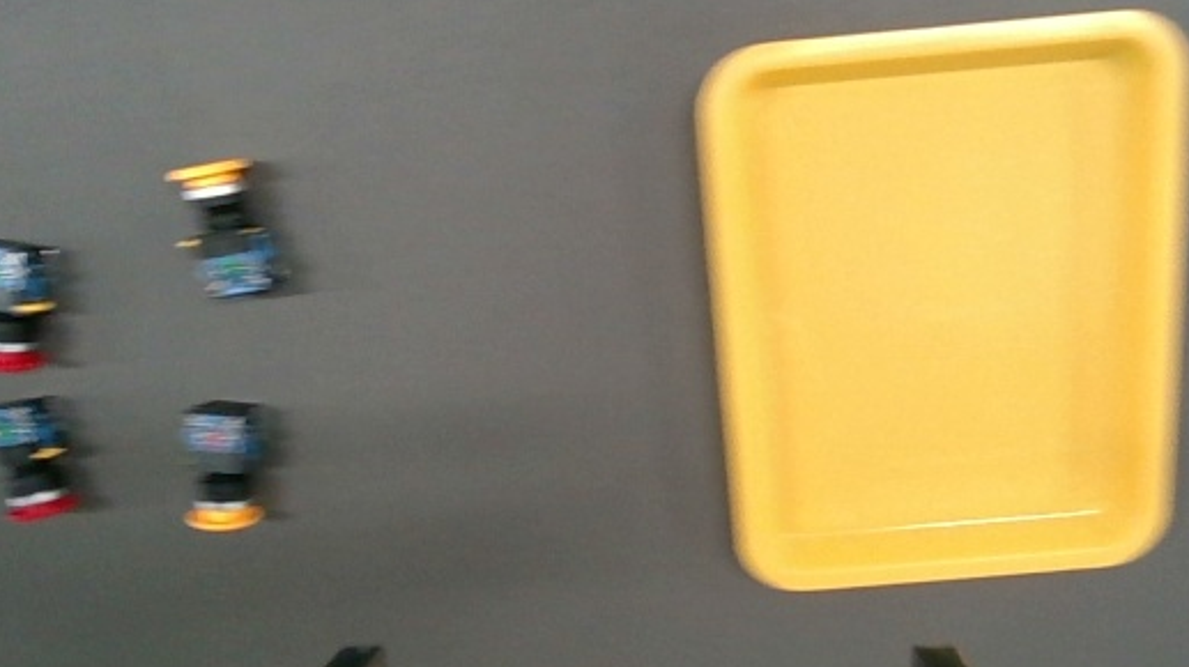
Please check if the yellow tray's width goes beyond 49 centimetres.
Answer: nope
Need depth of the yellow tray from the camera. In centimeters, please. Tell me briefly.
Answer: I'd estimate 52.9 centimetres.
